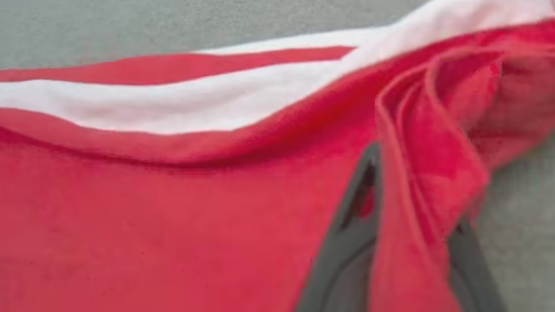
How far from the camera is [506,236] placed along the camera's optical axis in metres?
0.11

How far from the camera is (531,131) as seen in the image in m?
0.11

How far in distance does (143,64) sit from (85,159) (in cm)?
4.2

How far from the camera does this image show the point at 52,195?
188mm

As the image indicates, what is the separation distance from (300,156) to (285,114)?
0.50 inches

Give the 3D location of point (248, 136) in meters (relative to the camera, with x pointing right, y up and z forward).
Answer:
(-0.008, 0.006, 0.149)

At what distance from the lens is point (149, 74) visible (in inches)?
7.81

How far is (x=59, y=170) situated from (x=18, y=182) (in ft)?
0.06

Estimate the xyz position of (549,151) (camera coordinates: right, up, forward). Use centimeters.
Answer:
(7.1, 0.1, 11.9)

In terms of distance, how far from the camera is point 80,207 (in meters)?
0.18

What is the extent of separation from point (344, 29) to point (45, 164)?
11.7 centimetres

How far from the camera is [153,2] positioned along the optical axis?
0.28m

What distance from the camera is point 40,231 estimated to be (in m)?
0.18

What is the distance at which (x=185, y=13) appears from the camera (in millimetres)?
257

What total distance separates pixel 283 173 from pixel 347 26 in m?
0.07

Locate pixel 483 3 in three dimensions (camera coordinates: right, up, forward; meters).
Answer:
(0.052, 0.039, 0.117)

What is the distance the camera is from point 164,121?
0.17 meters

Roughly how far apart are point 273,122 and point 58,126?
8.7 centimetres
